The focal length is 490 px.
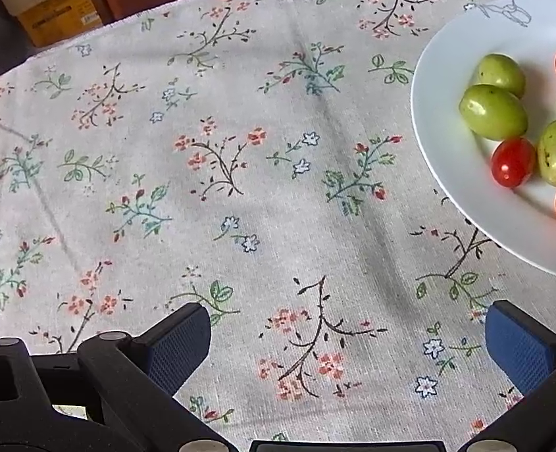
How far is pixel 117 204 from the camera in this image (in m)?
0.269

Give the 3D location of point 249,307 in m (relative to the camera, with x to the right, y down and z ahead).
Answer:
(-0.014, 0.037, 0.224)

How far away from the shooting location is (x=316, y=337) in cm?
20.9

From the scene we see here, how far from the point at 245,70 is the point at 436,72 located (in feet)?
0.383

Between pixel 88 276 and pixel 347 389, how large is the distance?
146mm

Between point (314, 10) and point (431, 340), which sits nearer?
point (431, 340)

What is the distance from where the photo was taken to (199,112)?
29.0cm

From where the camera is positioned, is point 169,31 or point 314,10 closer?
point 314,10

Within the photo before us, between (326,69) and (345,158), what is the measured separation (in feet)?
0.226

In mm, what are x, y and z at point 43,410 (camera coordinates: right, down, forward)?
(-40, 31, 72)

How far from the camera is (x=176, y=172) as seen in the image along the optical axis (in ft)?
0.888

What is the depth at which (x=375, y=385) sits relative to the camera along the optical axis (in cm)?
19.3

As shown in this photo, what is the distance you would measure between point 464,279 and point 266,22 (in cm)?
21.5

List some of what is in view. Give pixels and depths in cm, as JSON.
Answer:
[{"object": "floral tablecloth", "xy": [231, 158], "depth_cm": 26.6}]

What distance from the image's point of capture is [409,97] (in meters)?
0.263

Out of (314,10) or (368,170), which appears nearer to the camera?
(368,170)

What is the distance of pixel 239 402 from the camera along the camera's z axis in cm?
20.3

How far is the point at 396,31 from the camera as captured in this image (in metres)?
0.290
